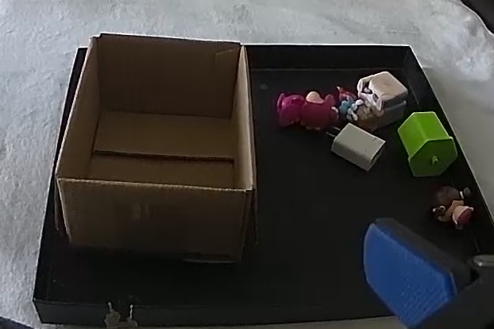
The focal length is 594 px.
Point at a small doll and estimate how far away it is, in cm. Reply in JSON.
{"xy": [453, 206], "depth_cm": 49.7}
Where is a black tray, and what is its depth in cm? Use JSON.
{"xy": [286, 293], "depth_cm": 45.3}
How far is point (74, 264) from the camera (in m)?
0.464
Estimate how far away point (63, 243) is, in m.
0.477
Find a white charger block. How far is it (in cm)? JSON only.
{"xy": [357, 148], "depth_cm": 56.6}
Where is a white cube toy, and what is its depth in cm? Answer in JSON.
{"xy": [380, 92], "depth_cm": 59.7}
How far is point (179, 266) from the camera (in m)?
0.474
